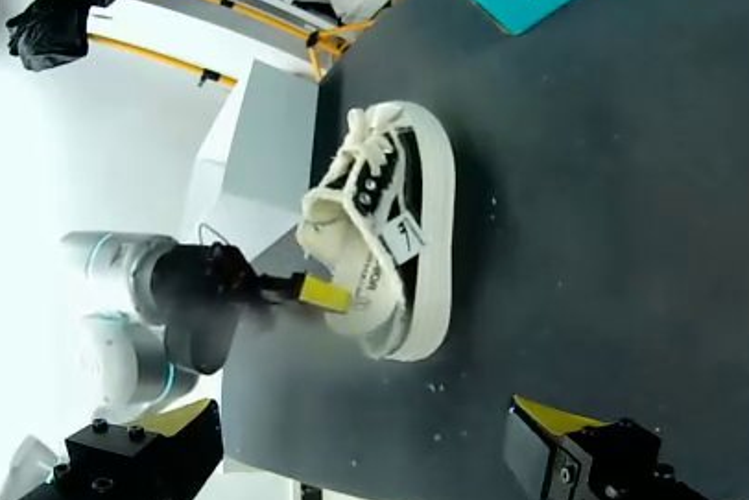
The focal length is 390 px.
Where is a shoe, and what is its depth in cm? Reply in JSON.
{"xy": [377, 218], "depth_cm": 30.9}
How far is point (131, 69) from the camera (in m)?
1.61
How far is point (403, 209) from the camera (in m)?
0.31
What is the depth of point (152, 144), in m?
1.63
